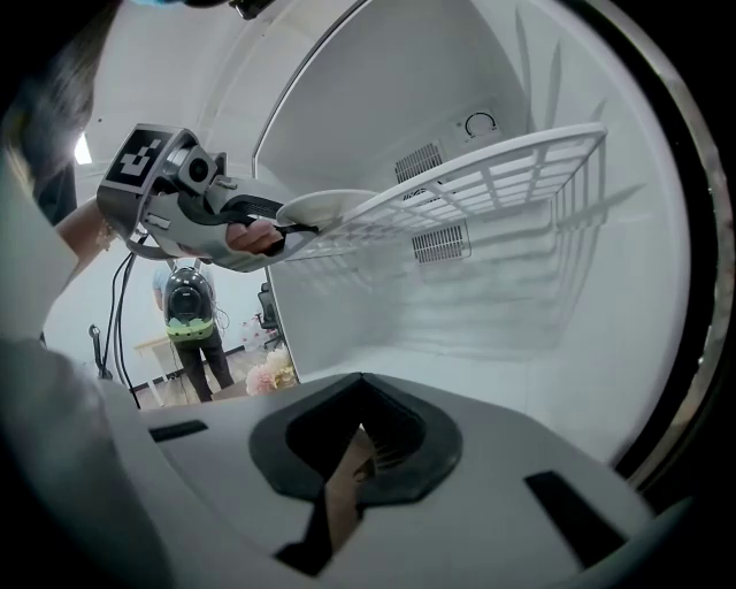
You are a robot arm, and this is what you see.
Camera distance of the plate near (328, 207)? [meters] About 0.142 meters.
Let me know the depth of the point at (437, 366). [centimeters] About 23.0 centimeters.
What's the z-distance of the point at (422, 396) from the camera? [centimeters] About 7.6 centimeters.
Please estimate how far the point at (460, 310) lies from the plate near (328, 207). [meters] About 0.250 meters.
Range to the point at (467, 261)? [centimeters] About 24.7 centimeters.
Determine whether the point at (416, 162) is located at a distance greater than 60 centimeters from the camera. No.
